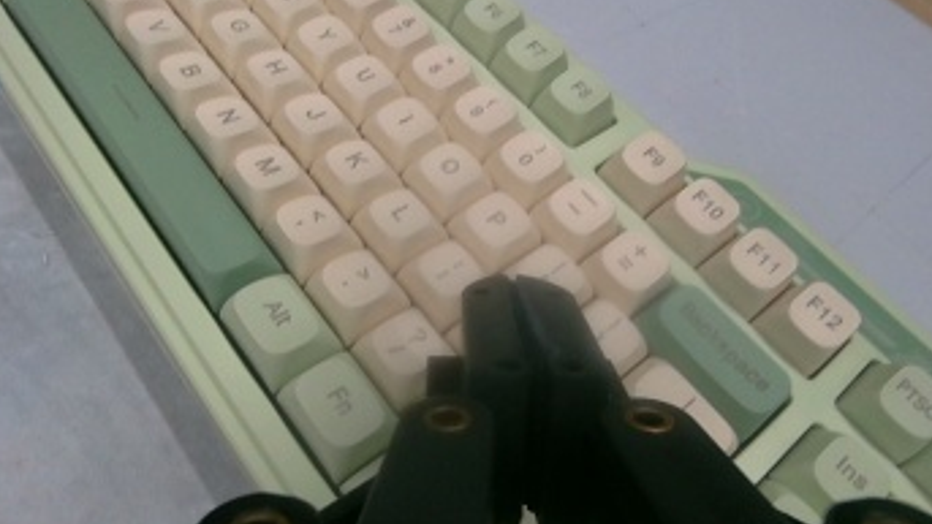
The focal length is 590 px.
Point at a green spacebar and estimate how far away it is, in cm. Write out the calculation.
Position in the image: (221, 253)
Endpoints: (107, 153), (168, 112)
Size in pixels = √((168 - 107)² + (153 - 112)²) = 73 px
True size ≈ 1.7 cm
Distance = focal length · true size / size in pixels = 590 · 1.7 / 73 = 13.7 cm
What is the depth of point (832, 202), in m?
0.220
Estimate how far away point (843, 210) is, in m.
0.218
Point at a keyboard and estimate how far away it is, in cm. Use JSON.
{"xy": [335, 147], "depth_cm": 14.7}
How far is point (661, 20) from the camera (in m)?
0.257
